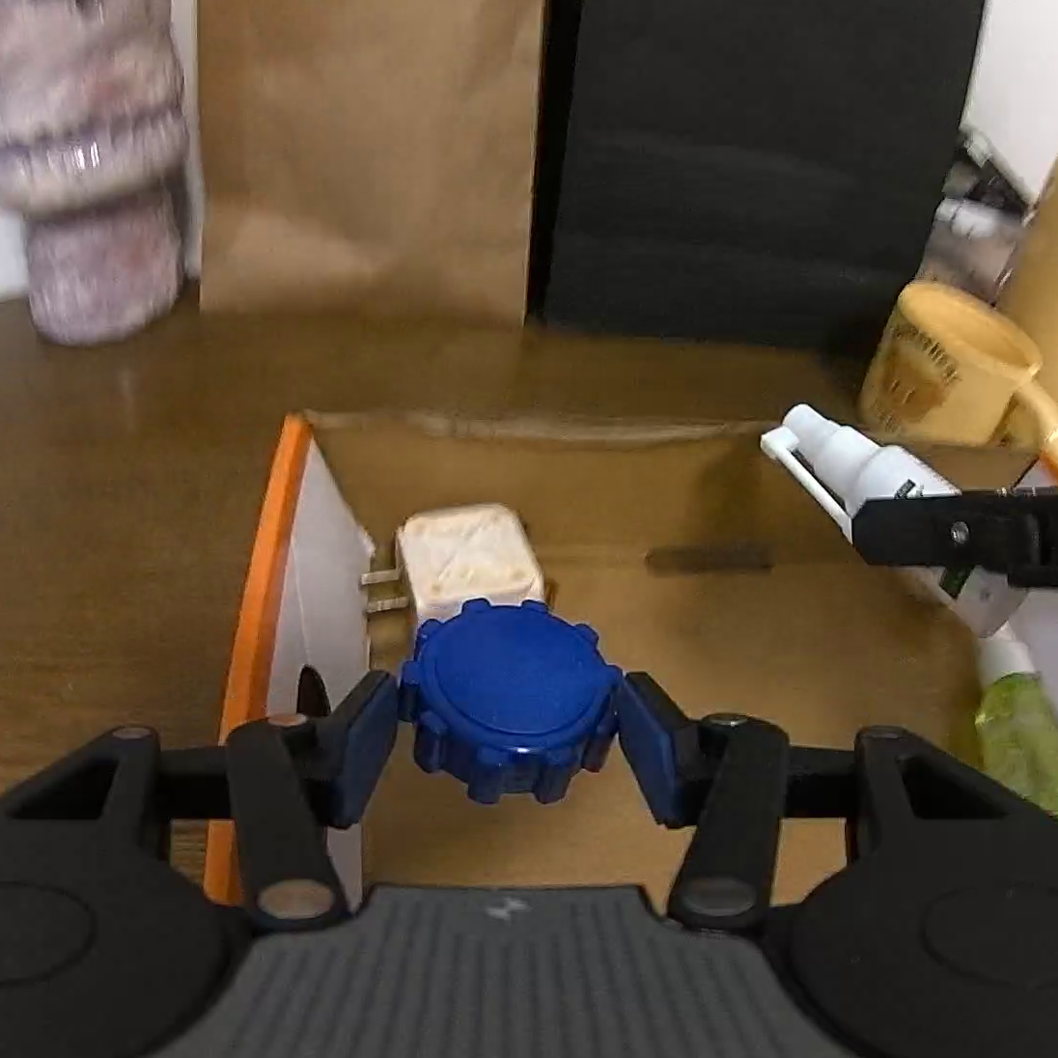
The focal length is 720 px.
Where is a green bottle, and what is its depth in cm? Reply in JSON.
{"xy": [1022, 737], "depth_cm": 21.0}
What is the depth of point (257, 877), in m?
0.062
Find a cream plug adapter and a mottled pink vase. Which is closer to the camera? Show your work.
Cream plug adapter: at (472, 559), depth ~ 23.9 cm
Mottled pink vase: at (76, 158), depth ~ 29.6 cm
Comparison: 23.9 < 29.6
Answer: cream plug adapter
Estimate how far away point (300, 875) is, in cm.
6.4
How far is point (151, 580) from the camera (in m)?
0.261
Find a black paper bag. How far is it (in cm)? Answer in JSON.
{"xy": [757, 110], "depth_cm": 33.7}
